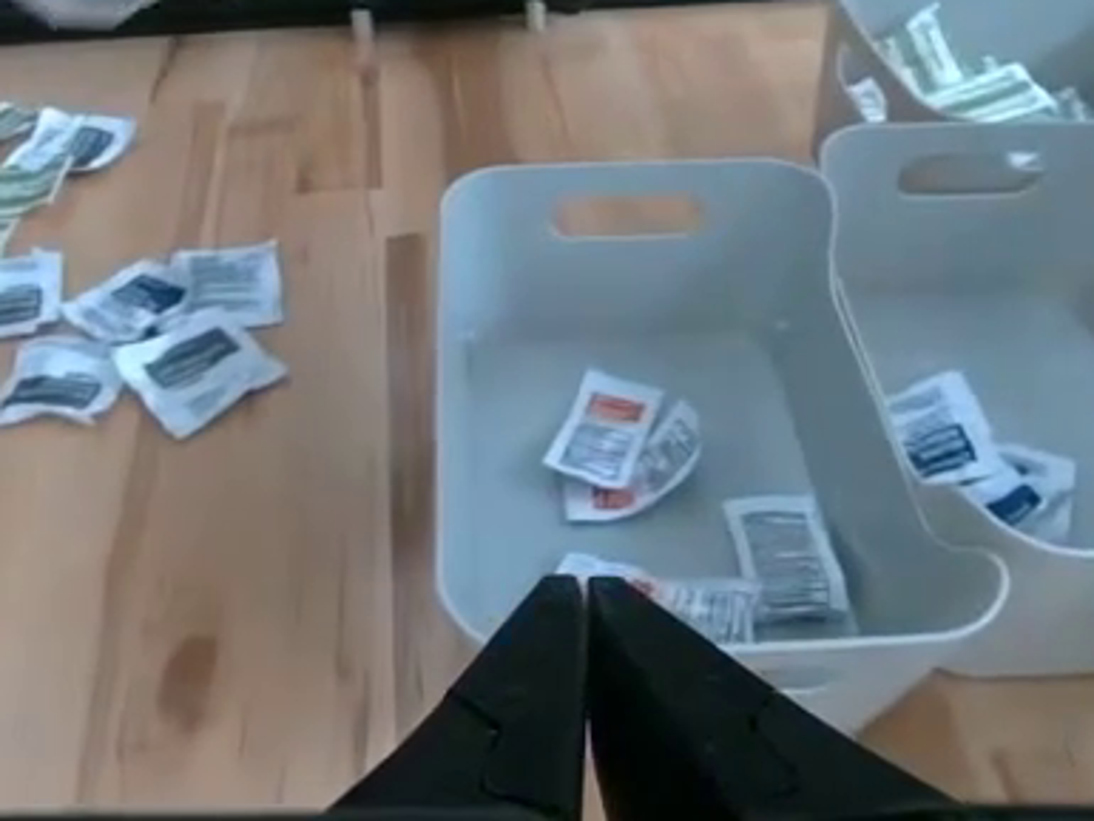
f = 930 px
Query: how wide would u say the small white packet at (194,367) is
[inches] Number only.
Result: 2.0
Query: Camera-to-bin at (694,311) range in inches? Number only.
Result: 14.8
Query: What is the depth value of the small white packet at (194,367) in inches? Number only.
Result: 14.8
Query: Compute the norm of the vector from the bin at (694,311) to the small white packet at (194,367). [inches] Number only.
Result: 8.1
